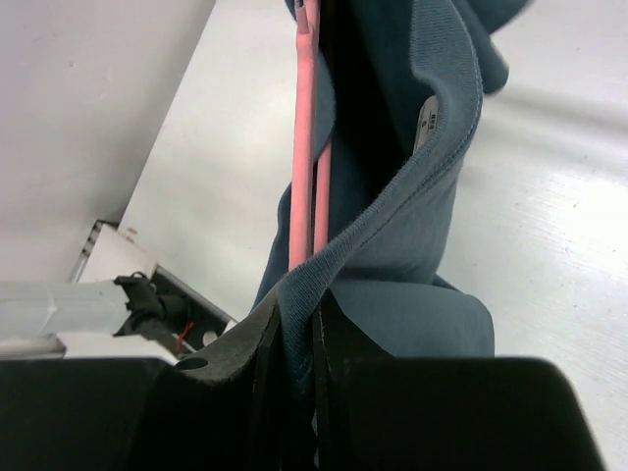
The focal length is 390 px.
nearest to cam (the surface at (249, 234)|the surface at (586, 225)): The surface at (586, 225)
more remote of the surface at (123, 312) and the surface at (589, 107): The surface at (123, 312)
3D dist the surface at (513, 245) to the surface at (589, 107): 18.7 cm
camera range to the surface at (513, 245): 47.5 cm
